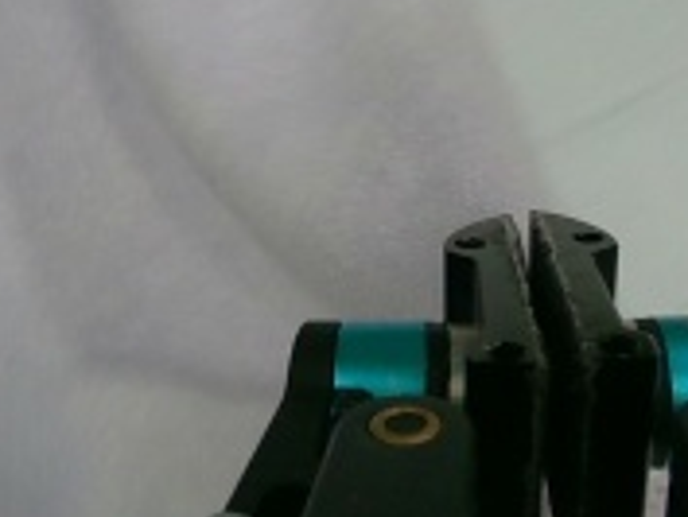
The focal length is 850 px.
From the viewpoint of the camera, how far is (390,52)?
0.252 m

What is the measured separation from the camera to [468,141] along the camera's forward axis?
238 mm

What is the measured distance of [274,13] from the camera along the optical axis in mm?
263

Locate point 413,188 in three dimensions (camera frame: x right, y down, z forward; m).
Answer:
(0.020, -0.019, 0.233)

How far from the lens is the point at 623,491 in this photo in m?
0.083

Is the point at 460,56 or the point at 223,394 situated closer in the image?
the point at 223,394

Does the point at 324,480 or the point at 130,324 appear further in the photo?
the point at 130,324

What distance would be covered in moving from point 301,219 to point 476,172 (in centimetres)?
5.0

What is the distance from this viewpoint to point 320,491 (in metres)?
0.065

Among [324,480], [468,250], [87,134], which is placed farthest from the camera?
[87,134]

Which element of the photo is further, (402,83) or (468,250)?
(402,83)

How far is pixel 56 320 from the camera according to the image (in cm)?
22.5

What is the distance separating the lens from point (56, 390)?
0.711 feet

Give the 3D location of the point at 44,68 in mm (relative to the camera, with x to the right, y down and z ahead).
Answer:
(-89, -57, 264)

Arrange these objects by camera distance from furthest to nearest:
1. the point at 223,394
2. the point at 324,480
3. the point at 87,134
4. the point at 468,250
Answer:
the point at 87,134 → the point at 223,394 → the point at 468,250 → the point at 324,480

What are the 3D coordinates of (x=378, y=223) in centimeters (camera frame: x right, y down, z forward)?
(1.0, -1.0, 22.9)

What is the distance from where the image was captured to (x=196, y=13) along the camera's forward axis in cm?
26.8

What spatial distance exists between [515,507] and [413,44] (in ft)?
0.626

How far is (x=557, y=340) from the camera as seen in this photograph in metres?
0.094

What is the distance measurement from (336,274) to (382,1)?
0.302ft

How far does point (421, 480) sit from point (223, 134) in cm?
19.1

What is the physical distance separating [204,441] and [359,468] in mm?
147

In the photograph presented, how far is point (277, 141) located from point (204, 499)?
99 mm
